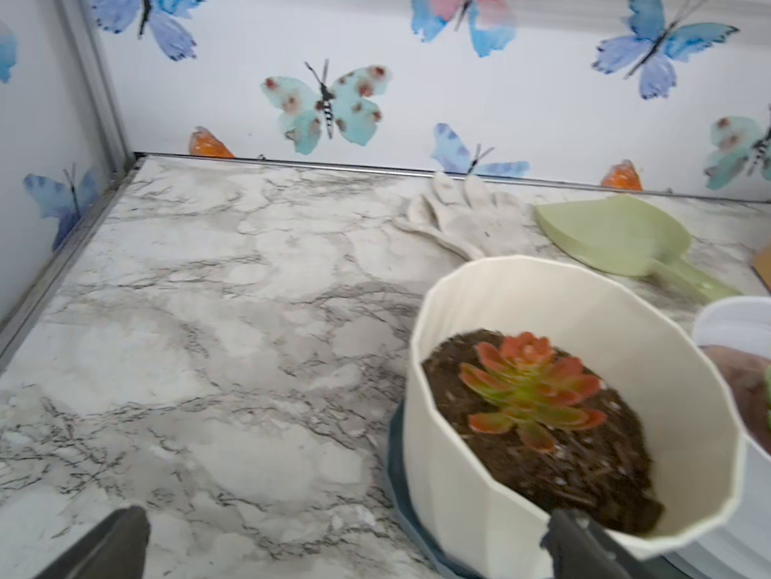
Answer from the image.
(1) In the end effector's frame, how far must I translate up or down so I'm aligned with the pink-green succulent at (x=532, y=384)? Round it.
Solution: down by 4 cm
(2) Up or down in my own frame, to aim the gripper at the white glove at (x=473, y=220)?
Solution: down
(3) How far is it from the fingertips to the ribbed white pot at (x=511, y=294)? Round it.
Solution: roughly 19 cm
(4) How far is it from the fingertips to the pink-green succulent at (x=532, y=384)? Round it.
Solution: roughly 14 cm
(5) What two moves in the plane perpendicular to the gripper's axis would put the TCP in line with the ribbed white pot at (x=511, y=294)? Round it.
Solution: right by 10 cm; down by 3 cm
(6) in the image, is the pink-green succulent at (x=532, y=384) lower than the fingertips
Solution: no
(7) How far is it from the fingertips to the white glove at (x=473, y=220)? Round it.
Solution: roughly 41 cm
